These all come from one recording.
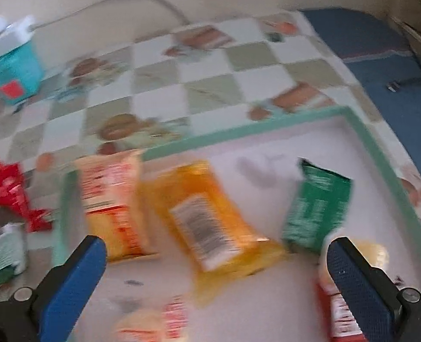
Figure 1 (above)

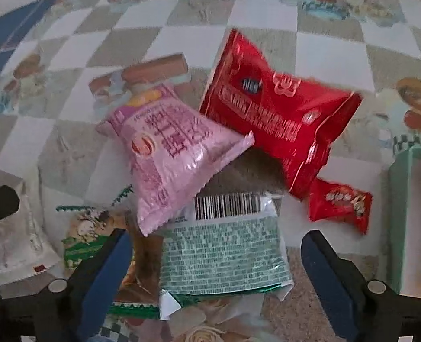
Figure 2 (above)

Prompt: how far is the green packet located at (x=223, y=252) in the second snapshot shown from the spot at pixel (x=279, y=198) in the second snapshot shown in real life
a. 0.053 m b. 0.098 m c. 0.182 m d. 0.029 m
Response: a.

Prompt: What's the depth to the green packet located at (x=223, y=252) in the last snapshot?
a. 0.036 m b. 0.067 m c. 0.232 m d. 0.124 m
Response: d.

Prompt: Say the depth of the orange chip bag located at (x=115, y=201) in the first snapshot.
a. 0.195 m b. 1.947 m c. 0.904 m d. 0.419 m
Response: a.

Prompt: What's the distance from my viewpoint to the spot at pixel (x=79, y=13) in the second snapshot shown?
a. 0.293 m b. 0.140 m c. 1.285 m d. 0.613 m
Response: a.

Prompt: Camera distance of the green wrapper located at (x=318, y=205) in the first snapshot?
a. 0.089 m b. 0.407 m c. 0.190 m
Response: c.

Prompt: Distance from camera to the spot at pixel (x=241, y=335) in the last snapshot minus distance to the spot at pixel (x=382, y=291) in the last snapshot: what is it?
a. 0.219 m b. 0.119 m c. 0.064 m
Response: c.

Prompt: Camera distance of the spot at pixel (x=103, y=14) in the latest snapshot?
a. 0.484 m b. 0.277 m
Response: b.

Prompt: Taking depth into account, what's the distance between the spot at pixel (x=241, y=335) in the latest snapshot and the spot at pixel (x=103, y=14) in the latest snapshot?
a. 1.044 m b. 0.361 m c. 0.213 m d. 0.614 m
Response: b.

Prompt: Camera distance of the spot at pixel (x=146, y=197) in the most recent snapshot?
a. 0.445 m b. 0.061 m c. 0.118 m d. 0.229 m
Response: c.

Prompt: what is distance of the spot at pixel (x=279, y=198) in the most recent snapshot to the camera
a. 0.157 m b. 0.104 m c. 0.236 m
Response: a.

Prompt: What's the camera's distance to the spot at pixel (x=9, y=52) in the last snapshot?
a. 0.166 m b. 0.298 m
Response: b.

